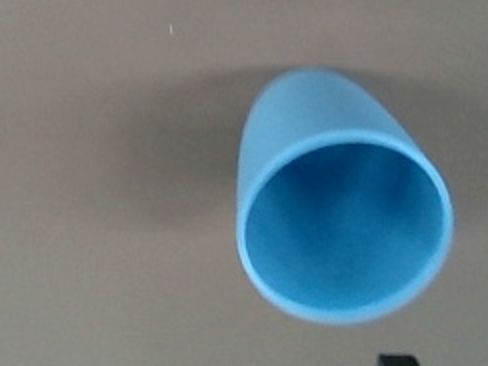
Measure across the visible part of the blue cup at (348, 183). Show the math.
Physical span ≈ 7.9 cm
Opposite edges: (253, 279), (403, 129)
Span in the image = √((403 − 253)² + (279 − 129)²) = 212 px
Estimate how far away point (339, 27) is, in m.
0.362
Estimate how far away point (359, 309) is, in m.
0.297
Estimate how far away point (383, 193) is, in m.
0.344
